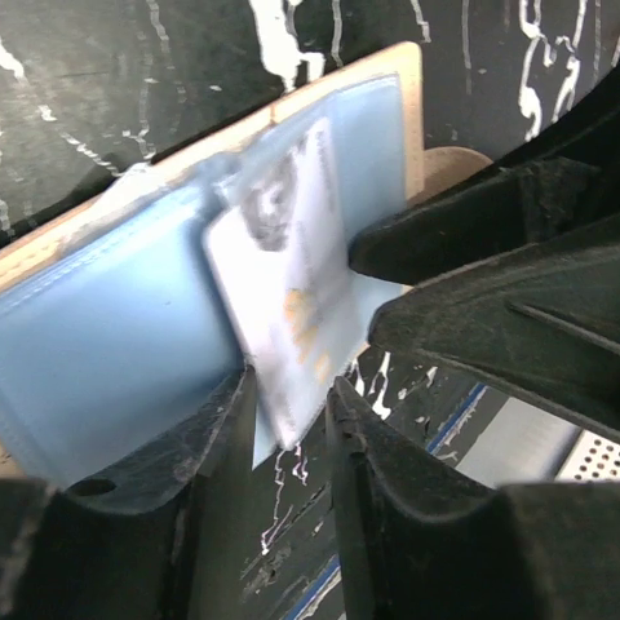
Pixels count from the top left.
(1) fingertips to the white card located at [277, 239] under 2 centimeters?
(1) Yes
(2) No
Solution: (2) No
